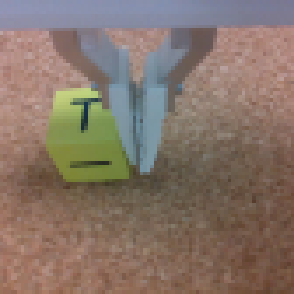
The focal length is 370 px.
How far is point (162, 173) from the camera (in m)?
0.195
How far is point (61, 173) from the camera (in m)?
0.197
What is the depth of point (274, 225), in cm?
17.6
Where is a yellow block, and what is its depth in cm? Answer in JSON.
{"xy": [82, 141], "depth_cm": 17.4}
